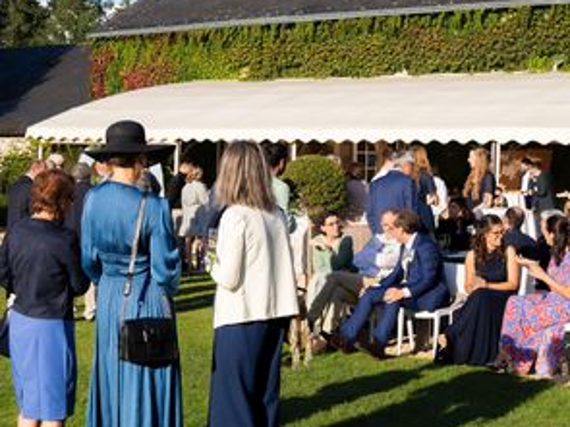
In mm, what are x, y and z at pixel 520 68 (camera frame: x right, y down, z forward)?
(4175, -2577, 21103)

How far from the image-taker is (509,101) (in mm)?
17302

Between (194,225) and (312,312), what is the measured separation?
16.2 ft

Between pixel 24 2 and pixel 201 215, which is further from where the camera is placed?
pixel 24 2

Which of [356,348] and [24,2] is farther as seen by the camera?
[24,2]

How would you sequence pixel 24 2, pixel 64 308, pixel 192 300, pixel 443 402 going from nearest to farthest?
pixel 64 308 < pixel 443 402 < pixel 192 300 < pixel 24 2

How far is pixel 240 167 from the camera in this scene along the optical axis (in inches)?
195

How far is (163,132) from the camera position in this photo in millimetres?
19126

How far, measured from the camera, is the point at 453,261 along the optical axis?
35.7 ft

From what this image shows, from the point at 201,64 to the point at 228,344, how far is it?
65.4 ft

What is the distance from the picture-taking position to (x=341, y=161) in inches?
810

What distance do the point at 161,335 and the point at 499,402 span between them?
11.0 feet

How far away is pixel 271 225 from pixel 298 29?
1873cm

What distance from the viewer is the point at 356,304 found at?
940 centimetres

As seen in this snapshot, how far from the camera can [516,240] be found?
29.1ft

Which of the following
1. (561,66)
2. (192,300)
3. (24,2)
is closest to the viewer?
(192,300)

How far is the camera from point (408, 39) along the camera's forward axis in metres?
22.1

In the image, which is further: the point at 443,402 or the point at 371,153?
the point at 371,153

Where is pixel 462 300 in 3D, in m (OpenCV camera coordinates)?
(1.42, 0.69, 9.60)

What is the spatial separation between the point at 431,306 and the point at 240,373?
4270mm

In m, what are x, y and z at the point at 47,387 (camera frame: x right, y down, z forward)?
(-1.01, 0.74, 5.01)

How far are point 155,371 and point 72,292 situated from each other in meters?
0.54

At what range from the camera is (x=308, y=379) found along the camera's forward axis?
316 inches
